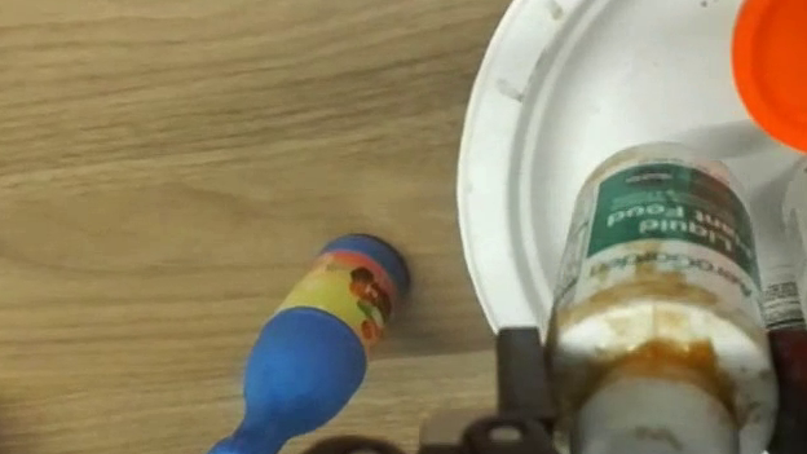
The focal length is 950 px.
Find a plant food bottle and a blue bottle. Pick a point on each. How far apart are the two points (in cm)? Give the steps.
Plant food bottle: at (662, 374), depth ≈ 15.2 cm
Blue bottle: at (305, 365), depth ≈ 25.9 cm
Difference in the image plane ≈ 7.8 cm
Depth difference = 25.9 − 15.2 = 10.7 cm
Distance = √(difference in the image plane² + depth difference²) = √(7.8² + 10.7²) = 13.2 cm
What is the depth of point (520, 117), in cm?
27.0
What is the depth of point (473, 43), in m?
0.284
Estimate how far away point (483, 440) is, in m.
0.125
